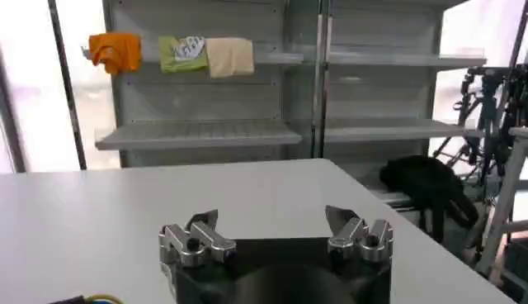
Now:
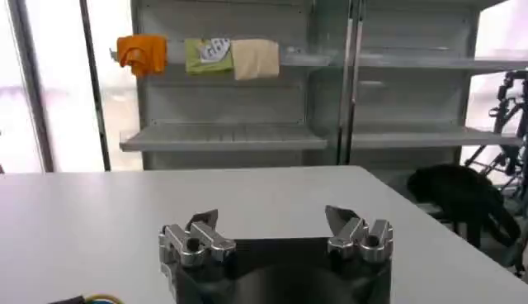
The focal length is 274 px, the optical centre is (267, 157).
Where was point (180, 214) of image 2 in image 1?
[155, 208]
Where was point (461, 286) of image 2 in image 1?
[400, 259]
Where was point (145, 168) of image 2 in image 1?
[123, 167]
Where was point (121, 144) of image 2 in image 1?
[97, 143]
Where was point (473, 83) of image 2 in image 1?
[438, 78]
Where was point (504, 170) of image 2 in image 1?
[467, 160]
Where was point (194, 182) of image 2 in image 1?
[169, 178]
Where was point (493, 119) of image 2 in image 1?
[457, 112]
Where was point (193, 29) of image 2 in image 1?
[168, 26]
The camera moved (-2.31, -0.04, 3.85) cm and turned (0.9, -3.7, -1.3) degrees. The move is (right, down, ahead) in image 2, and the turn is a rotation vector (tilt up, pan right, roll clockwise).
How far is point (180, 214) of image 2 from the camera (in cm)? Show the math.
In image 1: (155, 208)
Lens distortion: small
Without the rotation = (155, 208) rotated by (-0.9, 3.7, 1.3) degrees = (174, 209)
Shift in x = 174 − 180 = -6 px, too small to triangulate
Depth by eye ≈ 45.3 cm
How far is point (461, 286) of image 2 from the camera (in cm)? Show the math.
In image 1: (400, 259)
Lens distortion: small
Without the rotation = (400, 259) rotated by (-0.9, 3.7, 1.3) degrees = (421, 271)
Shift in x = 421 − 461 = -40 px
Pixels from centre = 421 − 267 = 154 px
Depth = (focal length × move right − pixels from centre × move ahead) ÷ shift = (274 × (-2.31) − 154 × 3.85) ÷ (-40) = (-632.94 − 592.9) ÷ (-40) = -1225.84 ÷ (-40) = 30.6 cm
